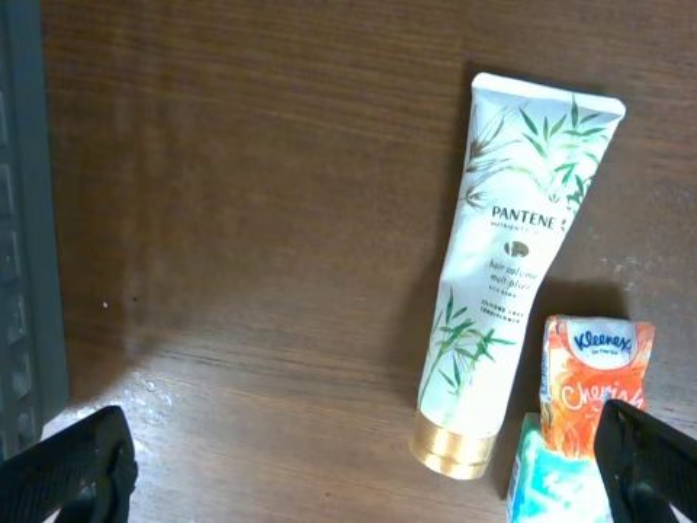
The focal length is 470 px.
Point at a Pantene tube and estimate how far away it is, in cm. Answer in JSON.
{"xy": [542, 128], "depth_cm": 23.4}
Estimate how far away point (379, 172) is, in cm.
27.1
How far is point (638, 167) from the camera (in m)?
0.25
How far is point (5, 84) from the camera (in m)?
0.24
